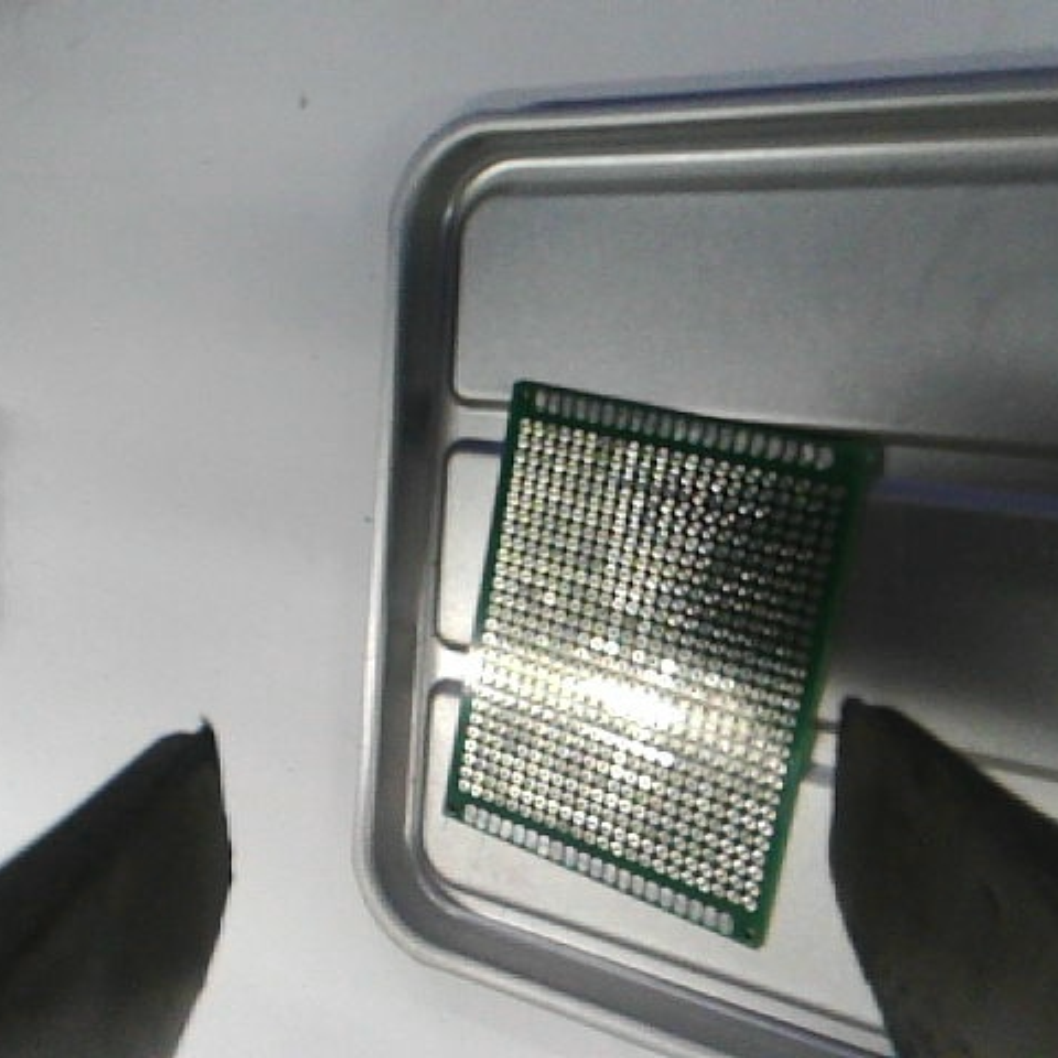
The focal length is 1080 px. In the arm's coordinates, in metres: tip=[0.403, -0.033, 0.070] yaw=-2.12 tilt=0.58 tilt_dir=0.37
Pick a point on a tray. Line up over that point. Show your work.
Tray: at (962, 270)
Going straight down, the gripper lands at: (713, 698)
Gap right in the picture ~ 0.036 m
Gap up in the picture ~ 0.062 m
Picture right, in the arm's axes = (cos(yaw), sin(yaw)) = (cos(-2.12), sin(-2.12)) = (-0.522, -0.853)
Picture up, in the arm's axes = (-sin(yaw), cos(yaw)) = (0.853, -0.522)
Move = gap right * picture right + gap up * picture up = 0.036 * (-0.522, -0.853) + 0.062 * (0.853, -0.522) = (0.034, -0.063) m
Target = tip + move = (0.403, -0.033) + (0.034, -0.063) = (0.437, -0.096) m
Length of the move = sqrt(0.034**2 + (-0.063)**2) = 0.072 m
Already lined up (within 0.02 m)? 0.072 >= 0.02, so no
